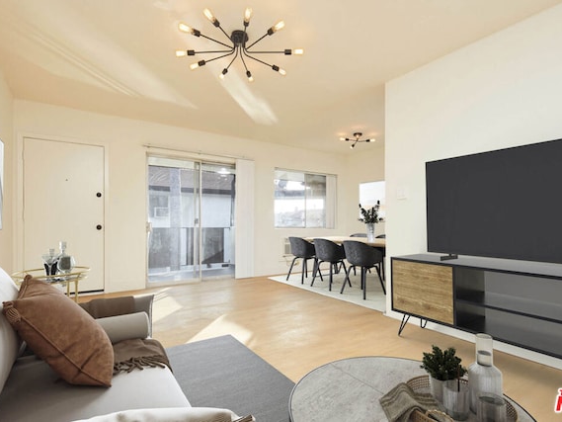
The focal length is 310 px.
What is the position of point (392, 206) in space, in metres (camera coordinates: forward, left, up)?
(3.38, -1.22, 0.05)

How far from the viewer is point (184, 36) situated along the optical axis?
267 cm

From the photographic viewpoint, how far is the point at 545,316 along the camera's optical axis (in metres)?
1.97

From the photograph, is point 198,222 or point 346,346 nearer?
point 346,346

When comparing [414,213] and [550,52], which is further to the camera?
[414,213]

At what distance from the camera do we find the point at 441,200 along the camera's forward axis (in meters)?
2.74

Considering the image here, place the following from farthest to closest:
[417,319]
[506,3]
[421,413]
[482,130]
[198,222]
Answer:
[198,222] → [417,319] → [482,130] → [506,3] → [421,413]

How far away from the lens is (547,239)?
209cm

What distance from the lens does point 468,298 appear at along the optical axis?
2.41 meters

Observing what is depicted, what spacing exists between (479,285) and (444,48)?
2.09m

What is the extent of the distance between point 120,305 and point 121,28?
218cm

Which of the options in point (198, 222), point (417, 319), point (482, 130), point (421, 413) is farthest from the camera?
point (198, 222)

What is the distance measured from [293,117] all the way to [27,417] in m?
4.38

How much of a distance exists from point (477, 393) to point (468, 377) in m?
0.05

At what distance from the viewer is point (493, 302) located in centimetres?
229

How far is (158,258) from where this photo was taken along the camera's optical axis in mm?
5248

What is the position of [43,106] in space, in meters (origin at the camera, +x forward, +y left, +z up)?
(4.25, 3.18, 1.40)

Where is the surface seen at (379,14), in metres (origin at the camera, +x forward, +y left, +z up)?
(2.34, -0.75, 1.48)

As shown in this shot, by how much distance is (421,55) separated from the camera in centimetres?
292

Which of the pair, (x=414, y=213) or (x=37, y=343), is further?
(x=414, y=213)

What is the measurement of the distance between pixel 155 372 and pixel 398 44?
3005 millimetres

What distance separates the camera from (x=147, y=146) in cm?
497

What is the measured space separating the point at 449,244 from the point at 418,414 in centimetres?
199
